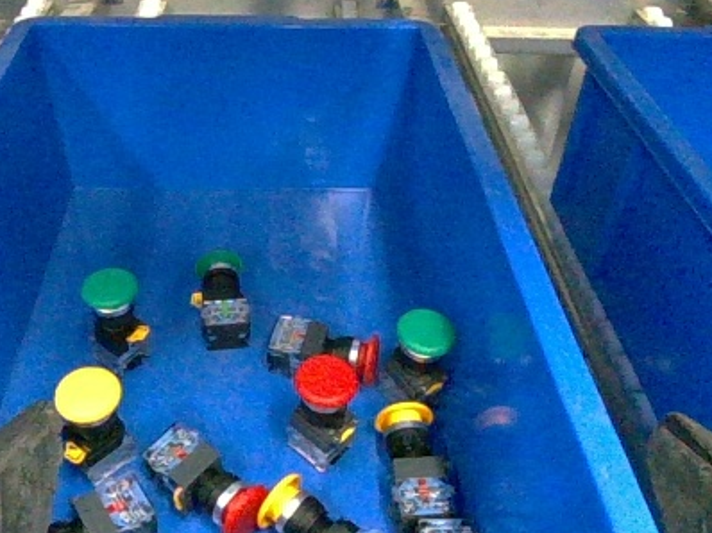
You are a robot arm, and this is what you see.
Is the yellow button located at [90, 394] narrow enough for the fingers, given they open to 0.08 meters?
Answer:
Yes.
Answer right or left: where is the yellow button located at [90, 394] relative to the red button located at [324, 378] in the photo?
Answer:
Left.
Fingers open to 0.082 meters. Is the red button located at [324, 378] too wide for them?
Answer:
No.
